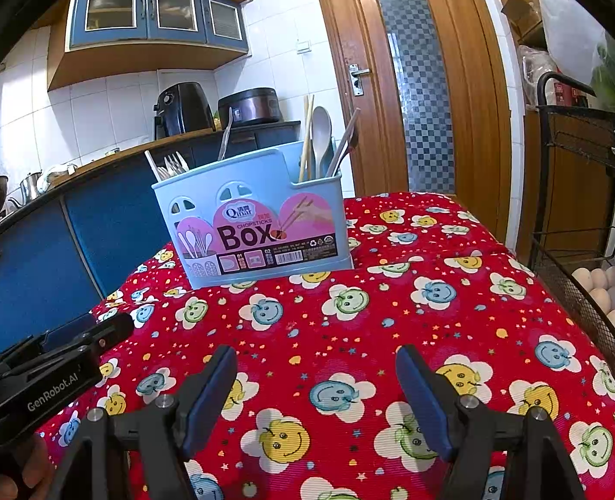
1. Check which of the spoon seen at column 321, row 137 and the spot at column 408, row 429 is farther from the camera.
the spoon seen at column 321, row 137
2. How far away from the viewer does the red smiley-face cloth seen at column 401, row 308 sit (metres)?
0.193 m
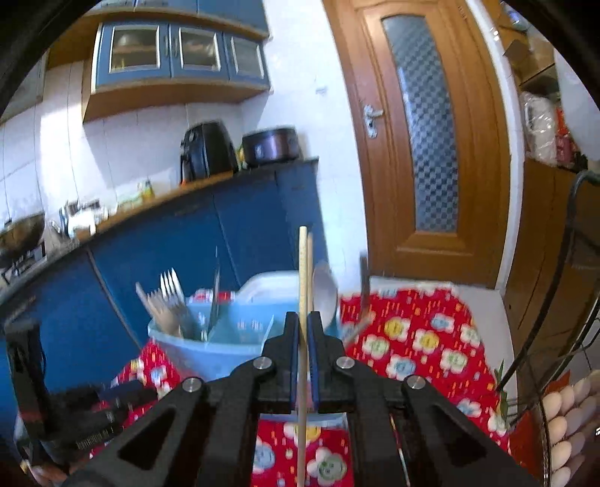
3. Check which of the spot at column 410, row 237 and the box seen at column 210, row 345 is farther from the camera.
the spot at column 410, row 237
4. How far away from the viewer does the spot at column 373, row 363 sit (metres)?
0.275 m
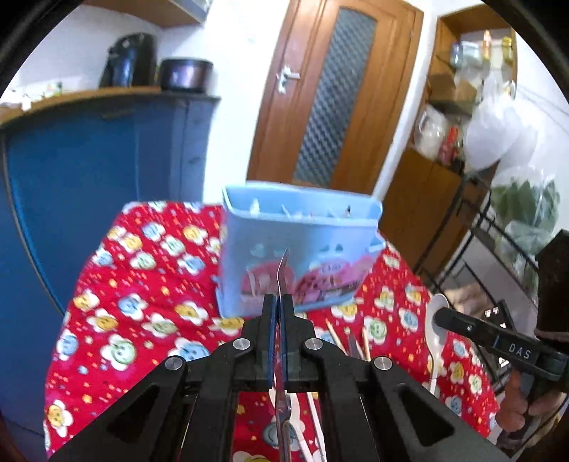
5. Check which of the spot at column 274, row 313 and the spot at column 222, row 150 is farther from the camera.
the spot at column 222, row 150
6. How far away from the viewer does the spot at column 256, row 123 sit (metres)?
1.190 m
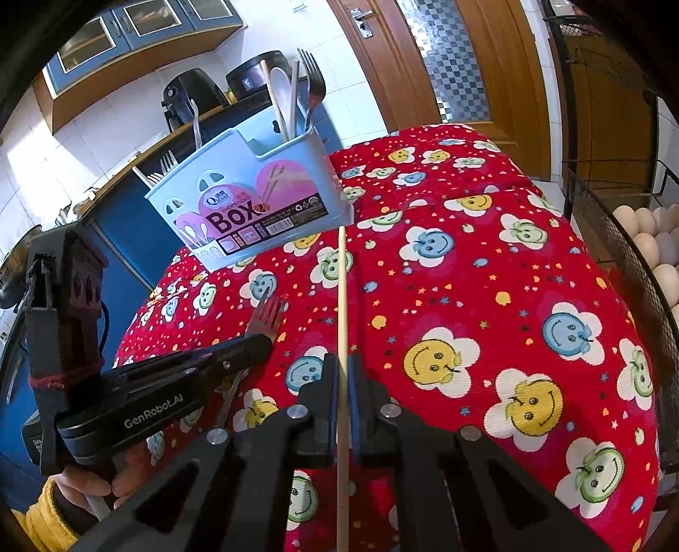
7. Check which of the single wooden chopstick seen at column 341, row 297 and the white spoon seen at column 282, row 91 is farther from the camera.
the white spoon
8. How far away from the viewer does the tines seen at column 269, row 312 sit (metres)?
0.205 m
